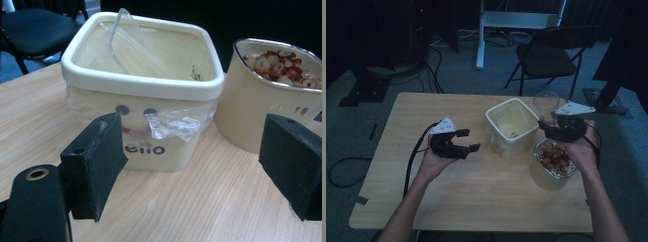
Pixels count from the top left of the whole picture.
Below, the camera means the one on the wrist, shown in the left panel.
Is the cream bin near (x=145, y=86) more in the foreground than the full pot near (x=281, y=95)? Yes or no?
Yes

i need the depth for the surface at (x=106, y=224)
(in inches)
9.4 inches

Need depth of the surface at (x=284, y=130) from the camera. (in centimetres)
8.5 centimetres

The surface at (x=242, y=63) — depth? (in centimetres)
28.4 centimetres

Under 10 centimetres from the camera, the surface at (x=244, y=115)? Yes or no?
No

